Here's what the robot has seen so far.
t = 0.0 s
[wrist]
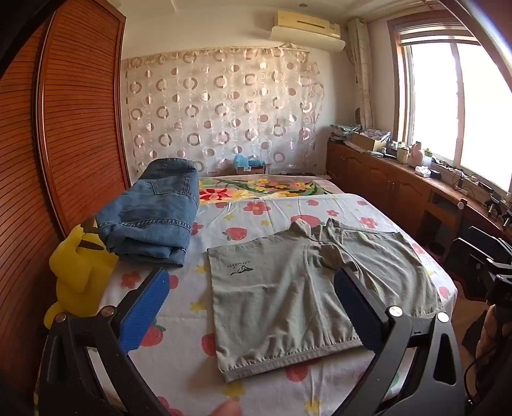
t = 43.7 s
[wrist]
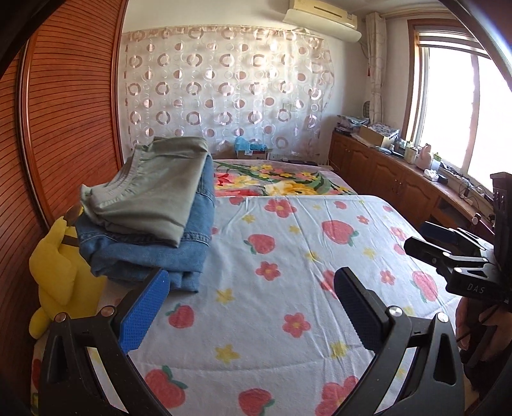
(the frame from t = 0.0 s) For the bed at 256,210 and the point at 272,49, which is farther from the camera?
The point at 272,49.
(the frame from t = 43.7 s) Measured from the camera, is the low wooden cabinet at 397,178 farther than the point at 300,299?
yes
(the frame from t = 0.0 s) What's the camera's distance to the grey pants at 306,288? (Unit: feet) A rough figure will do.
I'd say 1 ft.
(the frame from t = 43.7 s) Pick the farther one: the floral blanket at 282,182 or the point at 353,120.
The point at 353,120 is further away.
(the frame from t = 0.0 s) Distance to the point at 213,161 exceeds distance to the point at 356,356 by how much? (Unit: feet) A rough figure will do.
My estimate is 7 ft.
